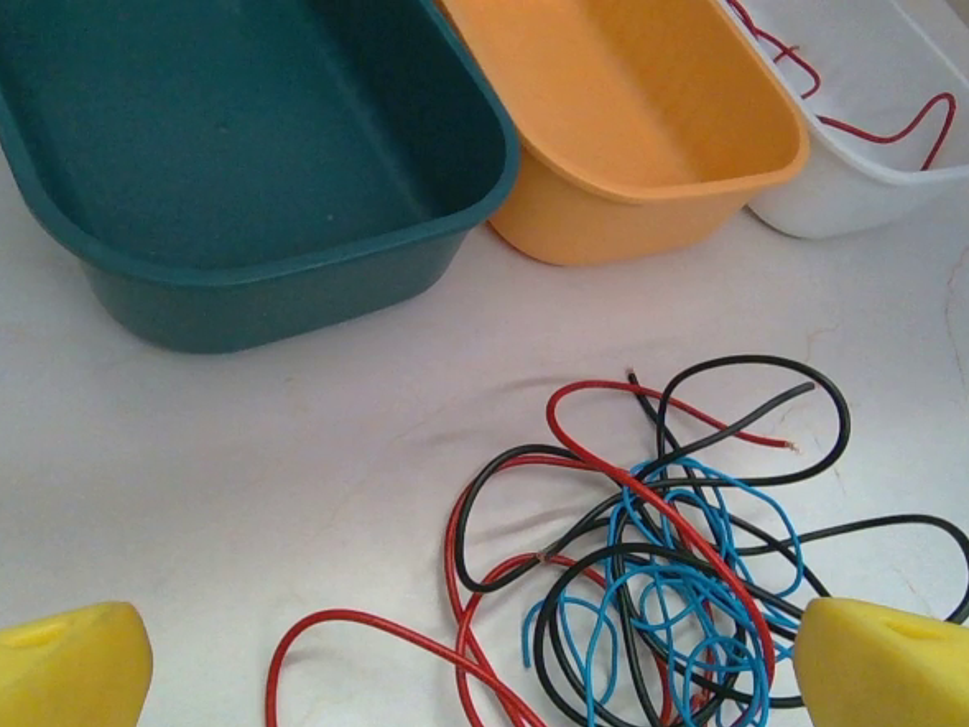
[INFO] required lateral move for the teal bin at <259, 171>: left
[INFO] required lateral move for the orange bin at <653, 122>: right
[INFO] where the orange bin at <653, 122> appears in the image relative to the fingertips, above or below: above
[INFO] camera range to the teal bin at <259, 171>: 27.7 cm
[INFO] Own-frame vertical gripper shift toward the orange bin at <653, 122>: up
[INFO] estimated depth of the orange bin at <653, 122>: 37.2 cm
